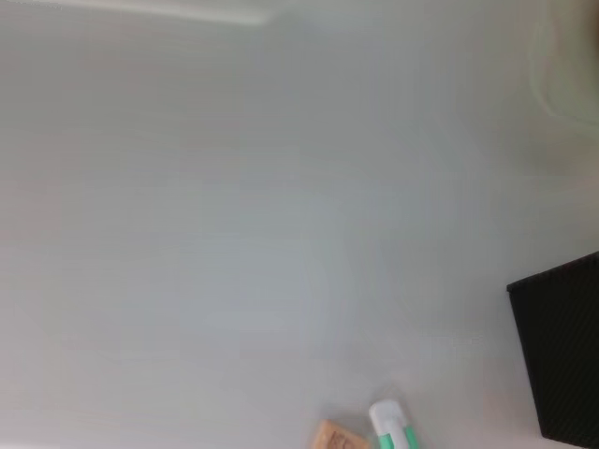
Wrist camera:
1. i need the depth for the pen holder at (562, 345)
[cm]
Approximately 23.7 cm
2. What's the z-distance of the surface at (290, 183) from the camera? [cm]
Approximately 28.3 cm
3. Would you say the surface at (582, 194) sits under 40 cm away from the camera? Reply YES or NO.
YES
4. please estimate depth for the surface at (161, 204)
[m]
Approximately 0.276 m
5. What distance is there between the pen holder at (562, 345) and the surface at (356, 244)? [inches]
Approximately 3.9 in
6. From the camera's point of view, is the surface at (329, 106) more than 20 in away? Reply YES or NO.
NO
